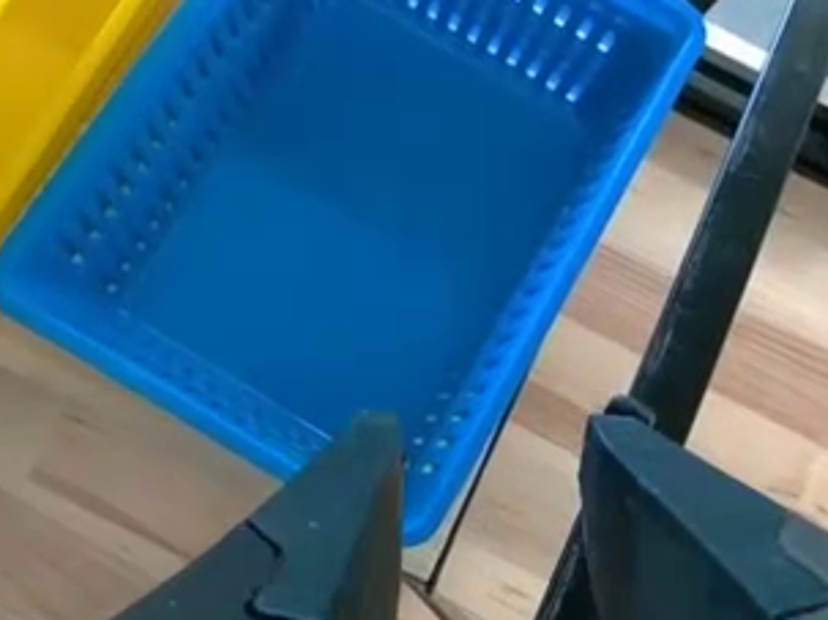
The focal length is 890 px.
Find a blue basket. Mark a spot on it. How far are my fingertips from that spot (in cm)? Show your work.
Where the fingertips would meet: at (495, 444), depth ≈ 10.9 cm
Blue basket: at (340, 208), depth ≈ 28.5 cm
Ahead = object depth - fingertip depth = 28.5 - 10.9 = 17.6 cm
Right of the fingertips ≈ -3.3 cm
Down from the fingertips ≈ -4.6 cm
Straight-line distance = sqrt(ahead^2 + right^2 + down^2) = sqrt(17.6^2 + (-3.3)^2 + (-4.6)^2) = 18.5 cm
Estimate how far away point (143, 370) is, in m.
0.20
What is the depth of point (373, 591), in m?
0.07
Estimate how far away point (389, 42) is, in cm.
29.2
